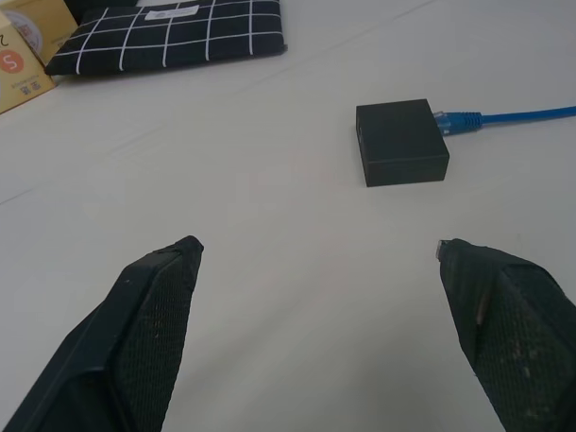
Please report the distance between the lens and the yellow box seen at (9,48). The depth is 0.310 metres.
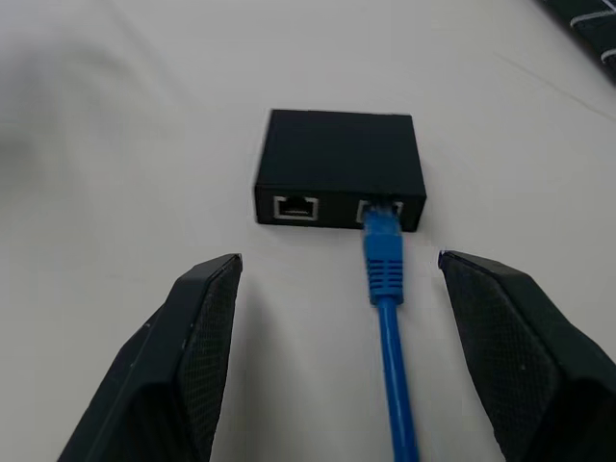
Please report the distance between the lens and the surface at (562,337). The depth is 0.061 metres.
